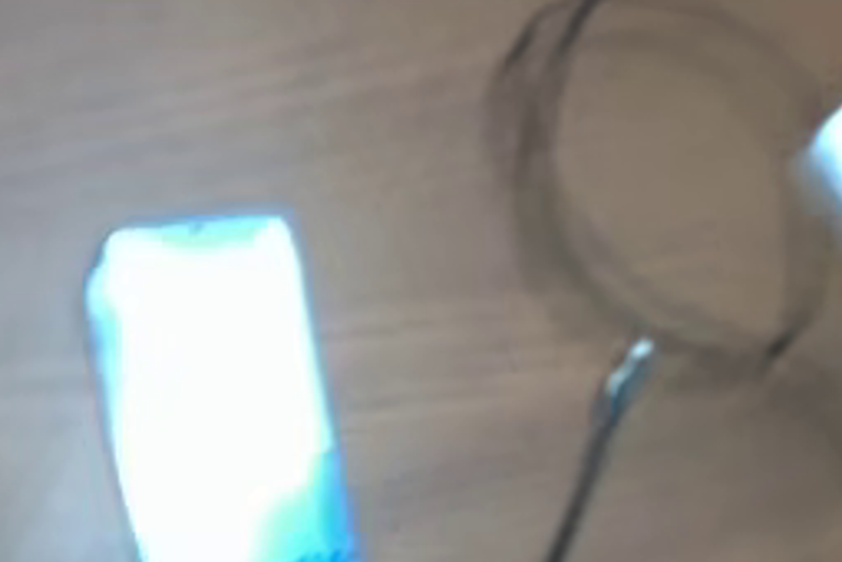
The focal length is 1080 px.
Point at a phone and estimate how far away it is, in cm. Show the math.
Pixel: (216, 398)
Edge pixels: (112, 456), (329, 411)
Apparent size = √((329 − 112)² + (456 − 411)²) = 222 px
Real size ≈ 8.4 cm
Depth = focal length × real size / apparent size = 1080 × 8.4 / 222 = 40.9 cm
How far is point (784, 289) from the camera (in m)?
0.56
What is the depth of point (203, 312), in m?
0.42
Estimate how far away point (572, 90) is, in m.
0.52
